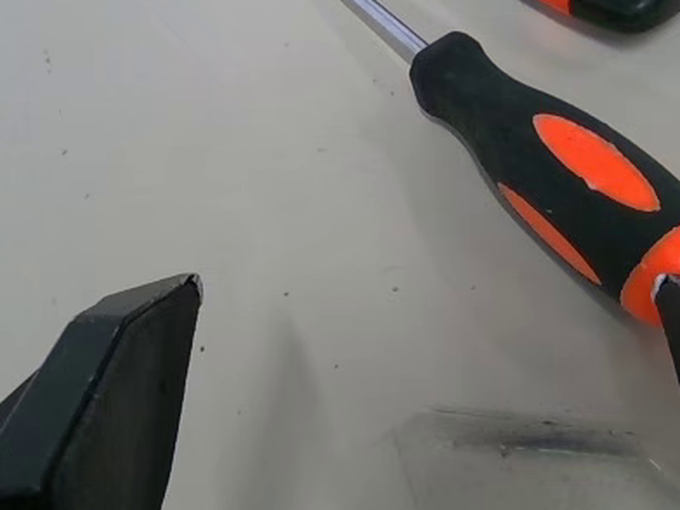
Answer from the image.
Pixel [354, 380] sits 12.8 cm from the camera.
From the camera's viewpoint, the closer of pixel [462, 476] and pixel [52, 153] is pixel [462, 476].
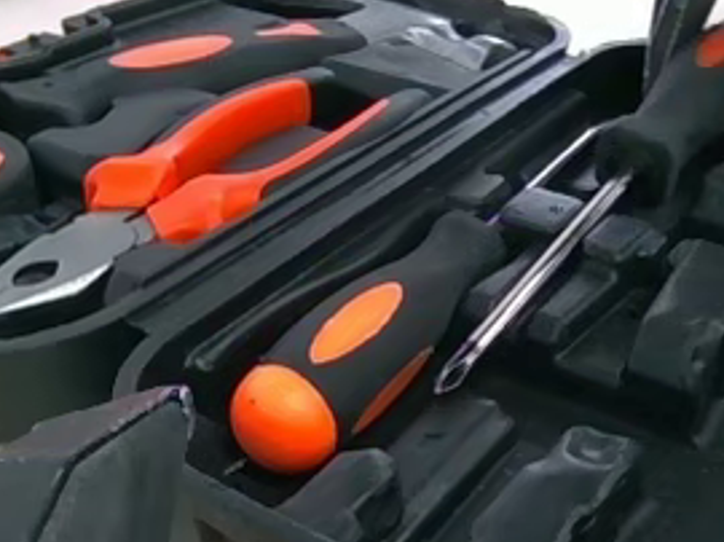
Pixel [92, 355] sits 20.3 cm from the camera.
From the camera's viewpoint, the closer of pixel [505, 114] and pixel [269, 291] is pixel [269, 291].
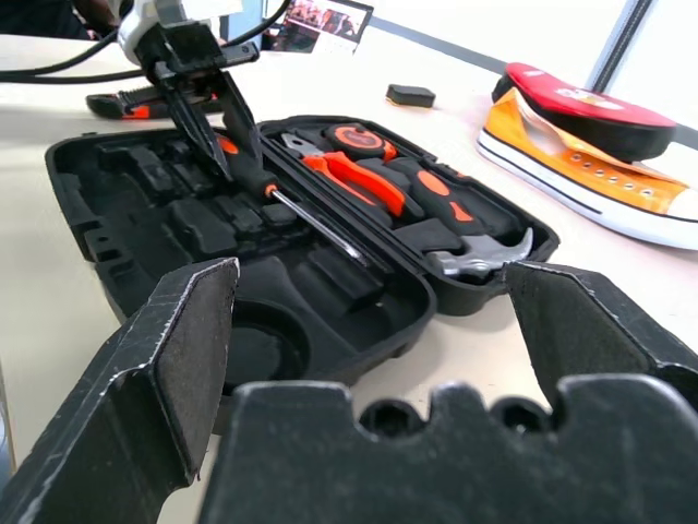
Pixel [582, 68] sits 76.3 cm from the camera.
From the camera's viewpoint, the closer of pixel [442, 356] and pixel [217, 158] is pixel [442, 356].
